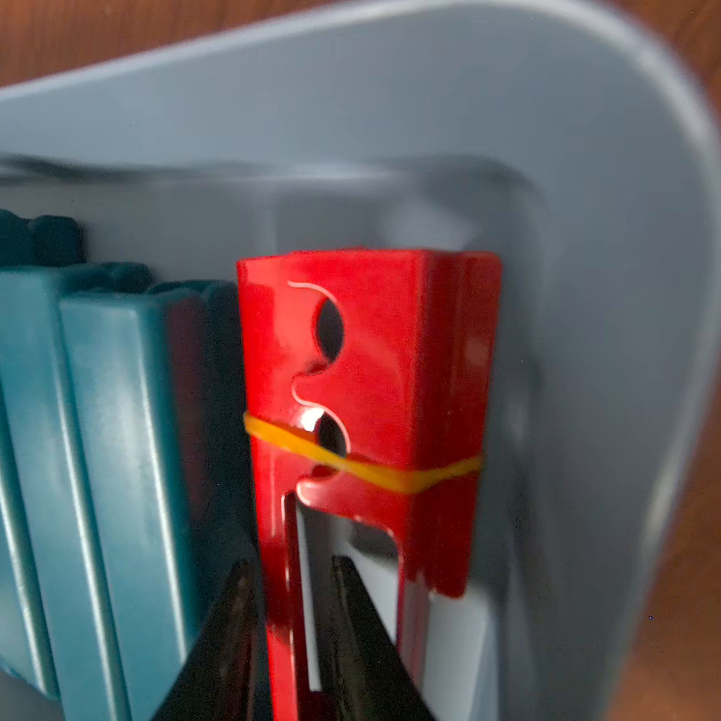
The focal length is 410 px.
Query: What about the red pruning pliers at pixel 363,374, within 0.1 m of the jaw tips?
(a) No
(b) Yes
Result: b
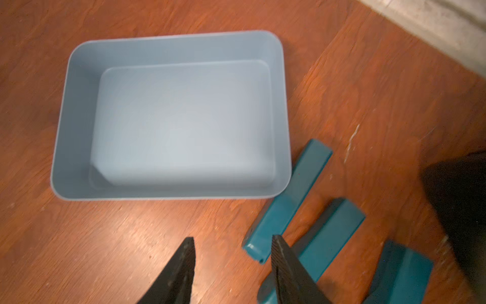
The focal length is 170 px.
Query: What about the teal bars, within 0.2 m of the jaw tips?
(a) Yes
(b) No
Result: a
